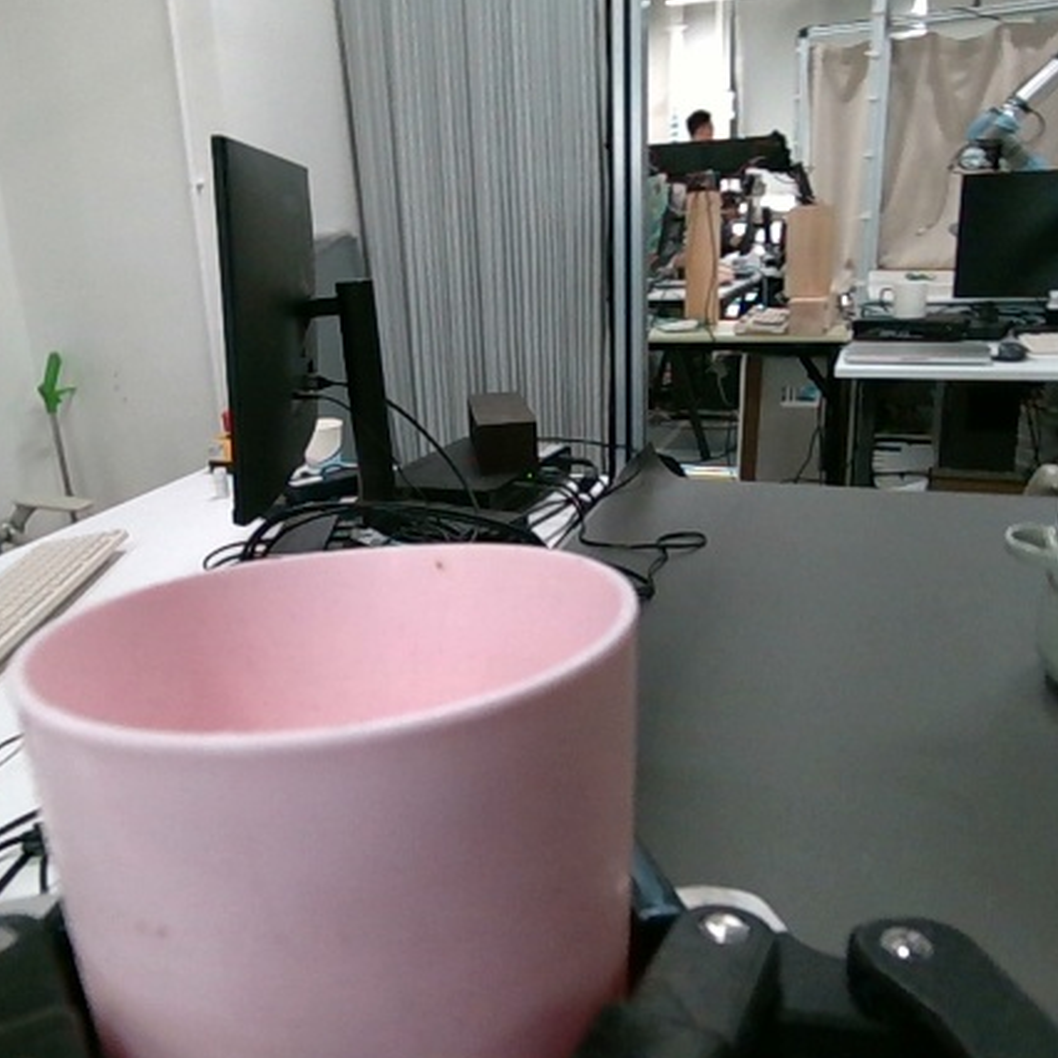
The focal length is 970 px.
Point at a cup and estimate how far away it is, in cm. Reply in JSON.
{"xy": [341, 820], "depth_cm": 8.2}
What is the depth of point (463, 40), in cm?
246.0
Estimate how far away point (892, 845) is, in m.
0.590
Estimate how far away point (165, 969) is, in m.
0.090
